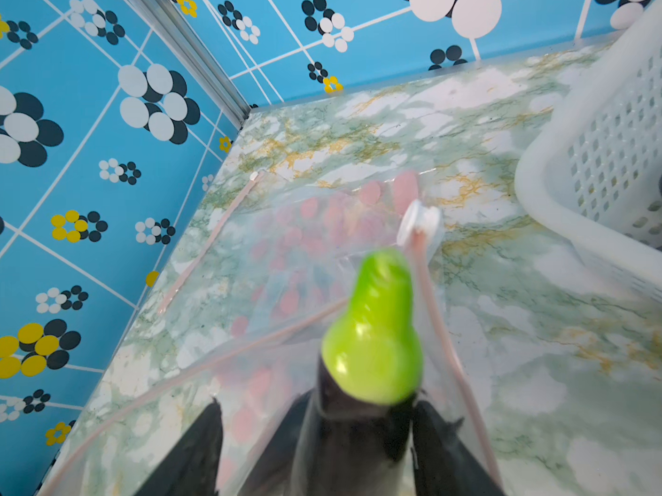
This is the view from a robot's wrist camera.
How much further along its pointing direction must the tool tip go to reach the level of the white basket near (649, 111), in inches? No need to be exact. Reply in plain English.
About 7 inches, forward only.
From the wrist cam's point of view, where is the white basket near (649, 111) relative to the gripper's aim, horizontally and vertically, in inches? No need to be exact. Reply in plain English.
The offset is 9 inches right and 3 inches up.
